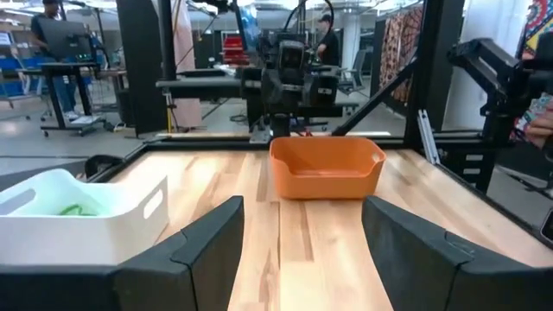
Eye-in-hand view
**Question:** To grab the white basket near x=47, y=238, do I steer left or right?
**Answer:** left

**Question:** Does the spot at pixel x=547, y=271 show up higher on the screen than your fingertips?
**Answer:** no

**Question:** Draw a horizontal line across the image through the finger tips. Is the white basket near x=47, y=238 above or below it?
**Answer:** below

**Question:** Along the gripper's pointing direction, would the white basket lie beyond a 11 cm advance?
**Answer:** yes

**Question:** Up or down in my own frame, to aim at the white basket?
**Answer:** down

